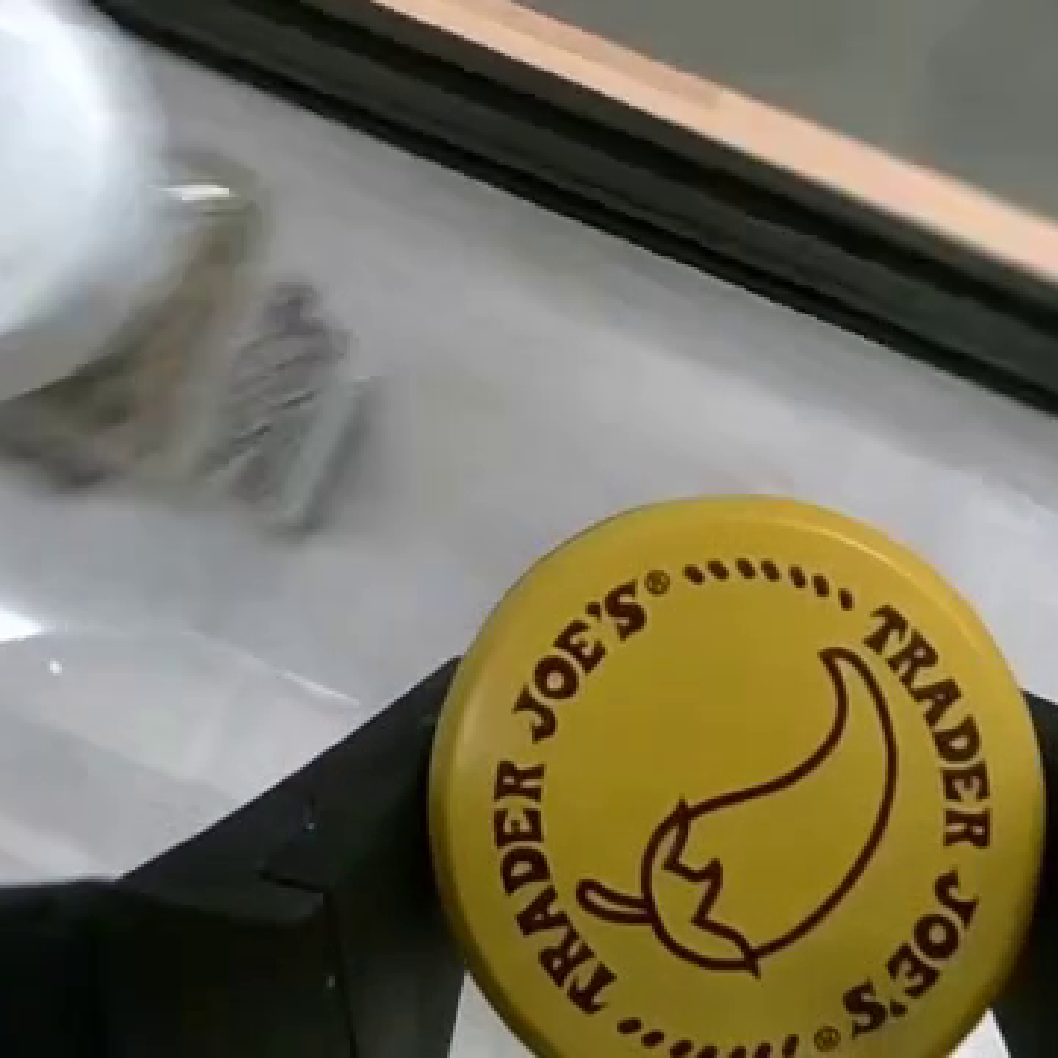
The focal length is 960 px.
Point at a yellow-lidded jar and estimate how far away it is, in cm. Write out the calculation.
Position in the image: (739, 768)
Edges: (433, 777), (1038, 777)
Size in the image = 1038 - 433 = 605 px
Actual size ≈ 4.7 cm
Depth = focal length × actual size / size in the image = 960 × 4.7 / 605 = 7.5 cm
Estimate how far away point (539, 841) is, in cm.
7.1
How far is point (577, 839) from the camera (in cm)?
7.1
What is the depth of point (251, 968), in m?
0.048
